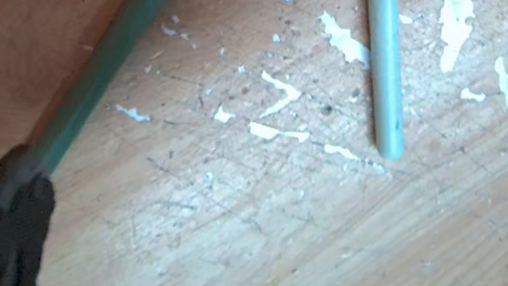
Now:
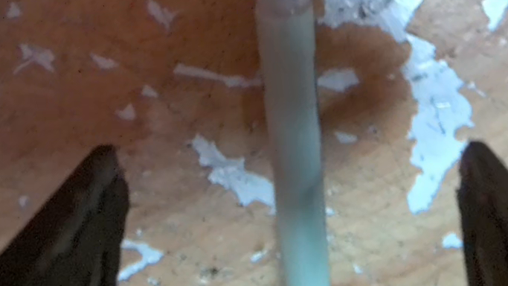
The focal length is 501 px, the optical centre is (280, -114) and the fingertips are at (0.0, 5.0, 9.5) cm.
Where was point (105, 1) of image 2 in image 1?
out of view
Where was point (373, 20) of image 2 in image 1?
out of view
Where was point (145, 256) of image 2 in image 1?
[290, 95]
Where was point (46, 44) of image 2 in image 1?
out of view
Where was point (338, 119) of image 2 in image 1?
[402, 8]
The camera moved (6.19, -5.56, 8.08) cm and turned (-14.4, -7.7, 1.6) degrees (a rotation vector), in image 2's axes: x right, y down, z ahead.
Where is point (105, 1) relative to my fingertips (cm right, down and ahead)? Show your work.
In image 1: out of view, so can't triangulate
Depth ≈ 10.4 cm
Right of the camera ≈ -3.6 cm
Down from the camera ≈ 2.2 cm
From the fingertips = (right, down, depth) − fingertips = (-3.6, 2.2, 10.4) − (0.0, 5.0, 9.5) = (-3.6, -2.8, 0.9) cm
Between the fingers? no
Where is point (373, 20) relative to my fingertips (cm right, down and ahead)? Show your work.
In image 1: out of view, so can't triangulate
Depth ≈ 11.0 cm
Right of the camera = (x − centre x) × depth ÷ focal length = (373 − 280) × 11.0 ÷ 501 = 2.0 cm
Down from the camera = (y − centre y) × depth ÷ focal length = (20 − (-114)) × 11.0 ÷ 501 = 2.9 cm
From the fingertips = (right, down, depth) − fingertips = (2.0, 2.9, 11.0) − (0.0, 5.0, 9.5) = (2.0, -2.1, 1.5) cm
Between the fingers? no
